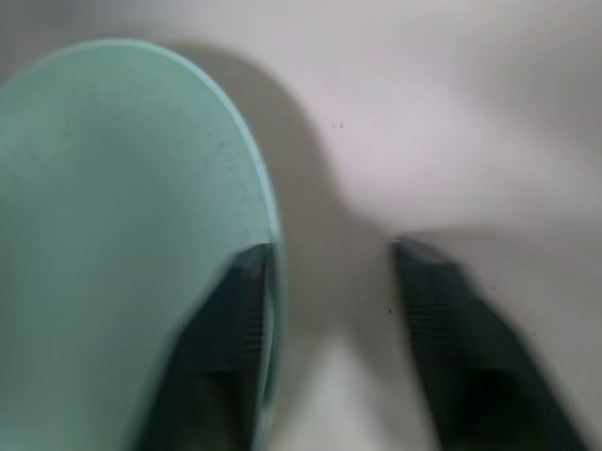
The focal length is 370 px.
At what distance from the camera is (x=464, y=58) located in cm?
10.0

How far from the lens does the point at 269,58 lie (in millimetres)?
128

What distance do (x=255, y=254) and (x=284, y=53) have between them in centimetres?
7.7

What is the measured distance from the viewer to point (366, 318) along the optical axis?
0.327 feet

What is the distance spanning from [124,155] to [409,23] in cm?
10.9

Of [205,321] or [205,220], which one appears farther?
[205,220]

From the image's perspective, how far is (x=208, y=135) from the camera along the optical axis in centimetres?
12.0

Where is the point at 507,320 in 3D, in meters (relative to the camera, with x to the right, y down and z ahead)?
(0.039, 0.017, 0.068)

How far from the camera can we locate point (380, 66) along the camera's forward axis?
0.110m

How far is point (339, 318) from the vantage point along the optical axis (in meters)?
0.102

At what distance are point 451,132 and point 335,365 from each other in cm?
7.0

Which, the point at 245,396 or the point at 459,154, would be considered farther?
the point at 459,154

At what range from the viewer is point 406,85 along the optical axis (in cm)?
10.6

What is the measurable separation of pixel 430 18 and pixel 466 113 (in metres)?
0.031

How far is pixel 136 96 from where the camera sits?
0.134 m

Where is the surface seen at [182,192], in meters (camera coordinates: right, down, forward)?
(-0.039, -0.012, 0.125)

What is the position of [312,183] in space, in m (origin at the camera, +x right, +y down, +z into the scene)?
(0.005, -0.013, 0.113)

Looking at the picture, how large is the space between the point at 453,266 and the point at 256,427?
0.053 metres

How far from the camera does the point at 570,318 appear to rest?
84 millimetres

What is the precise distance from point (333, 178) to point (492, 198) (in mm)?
43

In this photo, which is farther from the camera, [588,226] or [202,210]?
[202,210]
